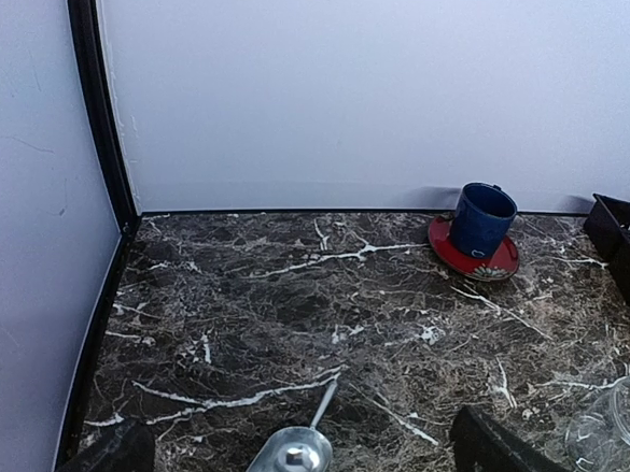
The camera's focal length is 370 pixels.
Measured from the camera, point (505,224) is four hundred eighty millimetres away.
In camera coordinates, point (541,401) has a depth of three hundred fifty-eight millimetres.
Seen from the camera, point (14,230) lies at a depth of two hundred eighty-three millimetres.
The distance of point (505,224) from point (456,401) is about two hundred fifty-eight millimetres.
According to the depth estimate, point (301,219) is five hundred eighty-one millimetres from the camera.
